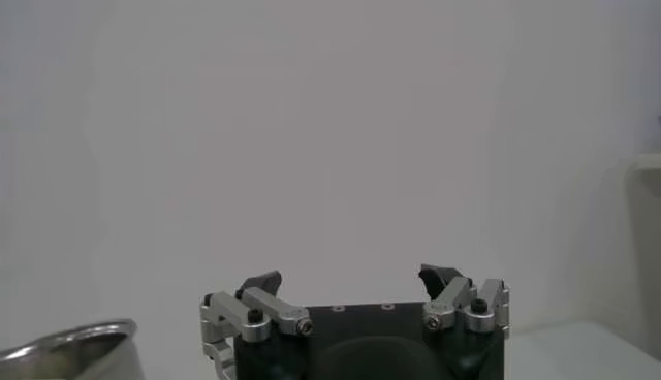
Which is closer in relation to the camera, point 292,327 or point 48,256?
point 292,327

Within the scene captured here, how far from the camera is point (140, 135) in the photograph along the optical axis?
1.666 ft

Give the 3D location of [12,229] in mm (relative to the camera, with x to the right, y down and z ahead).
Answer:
(-511, 53, 538)

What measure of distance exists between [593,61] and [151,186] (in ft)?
2.13

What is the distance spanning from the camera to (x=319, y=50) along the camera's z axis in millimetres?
486

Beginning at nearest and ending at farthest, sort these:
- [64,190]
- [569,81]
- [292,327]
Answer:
1. [292,327]
2. [569,81]
3. [64,190]

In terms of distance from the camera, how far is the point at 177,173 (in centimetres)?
51.1

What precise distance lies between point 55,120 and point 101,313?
1.026 ft

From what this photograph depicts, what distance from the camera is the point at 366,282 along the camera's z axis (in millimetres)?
526

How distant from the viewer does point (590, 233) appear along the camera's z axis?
1.563ft

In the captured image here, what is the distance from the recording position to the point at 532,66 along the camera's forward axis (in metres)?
0.46

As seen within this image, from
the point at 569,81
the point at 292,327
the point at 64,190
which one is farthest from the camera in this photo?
the point at 64,190

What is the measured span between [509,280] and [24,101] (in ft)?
2.54

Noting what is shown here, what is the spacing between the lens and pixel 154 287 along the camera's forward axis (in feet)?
1.75

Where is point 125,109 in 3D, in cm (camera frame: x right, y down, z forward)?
(-31.1, -13.0, 50.5)

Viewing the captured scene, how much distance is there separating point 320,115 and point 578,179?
1.234ft

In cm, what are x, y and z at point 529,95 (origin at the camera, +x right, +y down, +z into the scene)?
(27.2, -14.0, 46.7)

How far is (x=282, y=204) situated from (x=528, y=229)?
0.36m

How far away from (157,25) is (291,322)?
0.51 meters

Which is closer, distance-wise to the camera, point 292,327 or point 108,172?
point 292,327

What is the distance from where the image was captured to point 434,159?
493 millimetres

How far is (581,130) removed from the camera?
0.47 meters

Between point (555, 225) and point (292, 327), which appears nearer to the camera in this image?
point (292, 327)
